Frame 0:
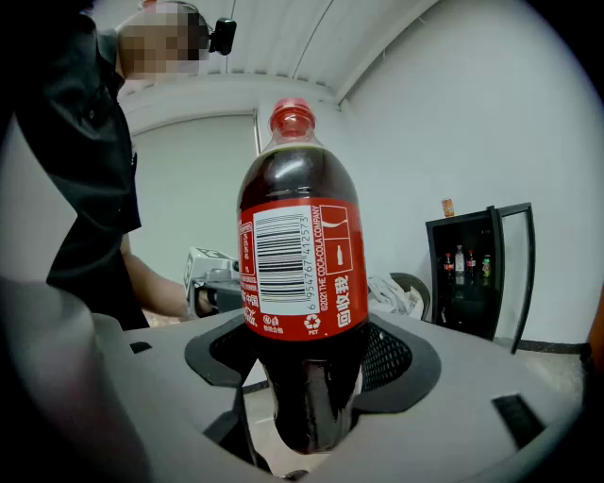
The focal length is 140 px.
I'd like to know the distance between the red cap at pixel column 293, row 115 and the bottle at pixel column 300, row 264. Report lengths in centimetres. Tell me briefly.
They're about 11.3 cm apart.
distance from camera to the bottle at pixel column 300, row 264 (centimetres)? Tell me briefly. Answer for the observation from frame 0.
Somewhere near 6.9 cm.
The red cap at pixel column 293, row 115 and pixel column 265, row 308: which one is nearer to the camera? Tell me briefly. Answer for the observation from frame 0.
That would be pixel column 265, row 308.
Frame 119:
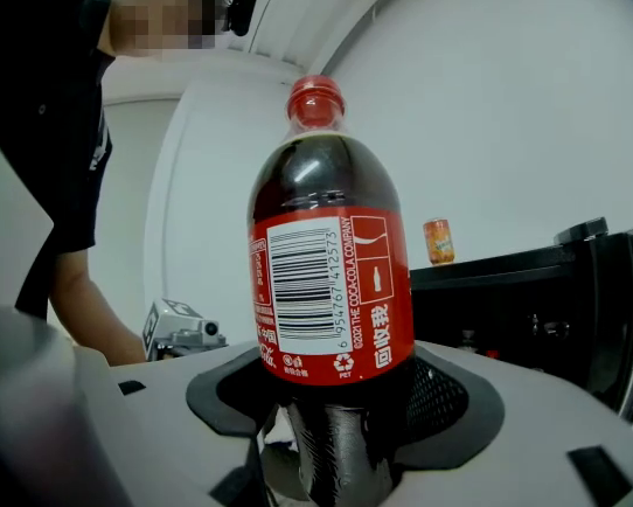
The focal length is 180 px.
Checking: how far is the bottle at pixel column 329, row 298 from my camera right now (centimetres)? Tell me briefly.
6.9 cm.
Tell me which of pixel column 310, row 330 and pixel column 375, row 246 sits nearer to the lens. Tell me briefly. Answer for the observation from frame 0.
Pixel column 310, row 330.
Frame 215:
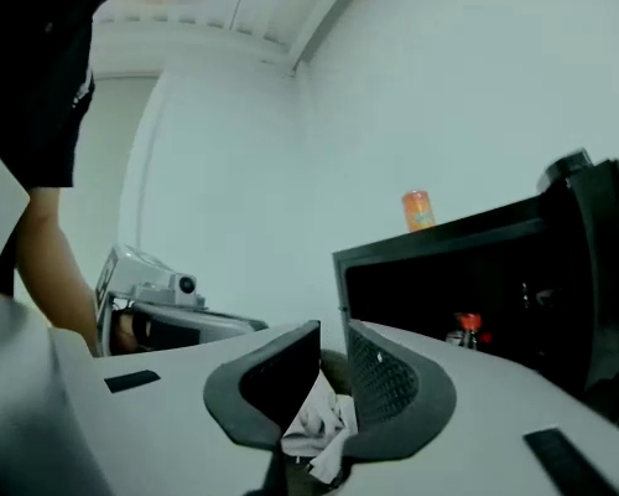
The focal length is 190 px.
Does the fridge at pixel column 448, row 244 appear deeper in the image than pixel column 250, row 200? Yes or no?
no
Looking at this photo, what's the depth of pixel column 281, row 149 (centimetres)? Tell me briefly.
It's roughly 102.5 cm from the lens.
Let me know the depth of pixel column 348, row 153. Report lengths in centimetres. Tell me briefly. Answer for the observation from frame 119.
That's 8.1 cm.
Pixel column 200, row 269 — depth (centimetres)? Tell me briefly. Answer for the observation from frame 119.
Pixel column 200, row 269 sits about 74.5 cm away.
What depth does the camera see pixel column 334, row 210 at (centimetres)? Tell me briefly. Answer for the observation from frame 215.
90.4 cm from the camera.
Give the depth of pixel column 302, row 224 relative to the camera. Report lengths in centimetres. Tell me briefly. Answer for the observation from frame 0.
Approximately 7.0 cm.
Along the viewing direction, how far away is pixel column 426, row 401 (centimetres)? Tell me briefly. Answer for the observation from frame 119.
Its depth is about 6.4 cm.
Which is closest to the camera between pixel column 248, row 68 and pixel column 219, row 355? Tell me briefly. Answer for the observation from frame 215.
The closer one is pixel column 219, row 355.
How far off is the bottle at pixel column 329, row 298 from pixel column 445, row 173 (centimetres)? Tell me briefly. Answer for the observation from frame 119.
Looks like 69.0 cm.
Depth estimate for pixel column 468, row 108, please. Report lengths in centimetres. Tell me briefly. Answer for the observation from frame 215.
I'd say 35.3 cm.
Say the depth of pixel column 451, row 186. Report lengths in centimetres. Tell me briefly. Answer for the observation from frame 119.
Looks like 48.4 cm.
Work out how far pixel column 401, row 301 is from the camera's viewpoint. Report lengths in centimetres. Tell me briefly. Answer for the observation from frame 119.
Looks like 7.8 cm.
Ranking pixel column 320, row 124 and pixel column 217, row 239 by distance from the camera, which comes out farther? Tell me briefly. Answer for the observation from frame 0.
Pixel column 320, row 124 lies farther out.
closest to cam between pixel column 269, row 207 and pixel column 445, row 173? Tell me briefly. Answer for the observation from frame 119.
The nearer one is pixel column 269, row 207.
